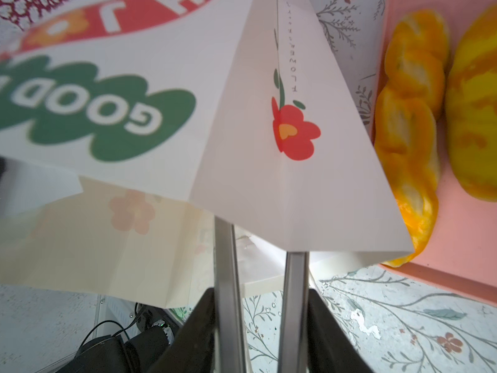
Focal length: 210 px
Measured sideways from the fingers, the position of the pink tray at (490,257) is 180 mm right.
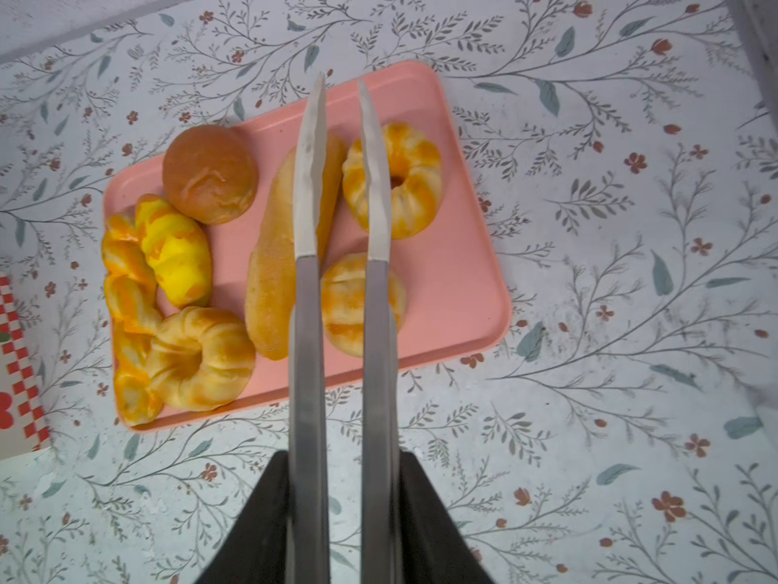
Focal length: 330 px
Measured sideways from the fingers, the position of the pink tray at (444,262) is 91 mm right.
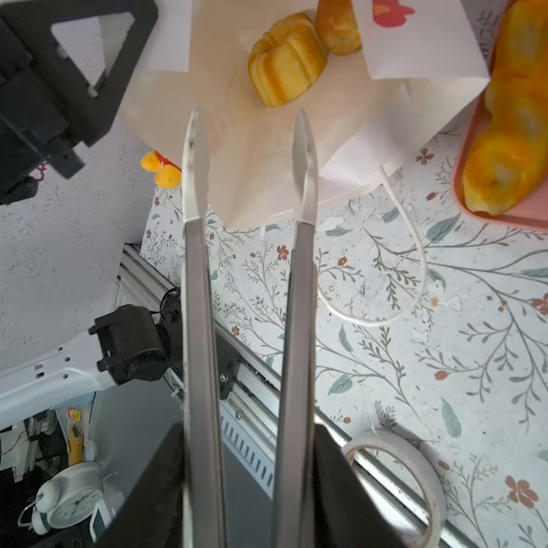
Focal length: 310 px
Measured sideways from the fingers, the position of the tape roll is 123 mm right.
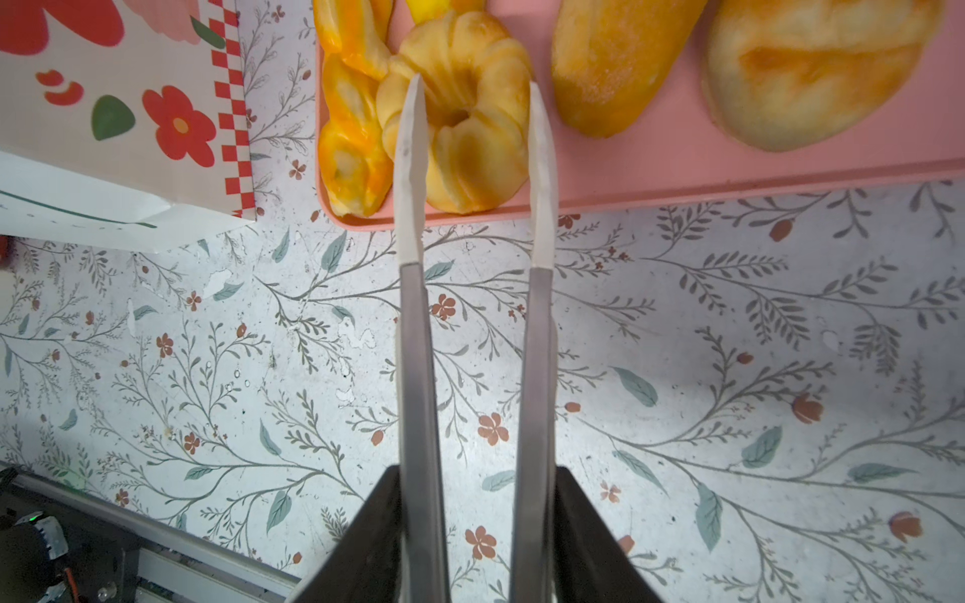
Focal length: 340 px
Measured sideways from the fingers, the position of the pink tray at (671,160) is 102 mm right.
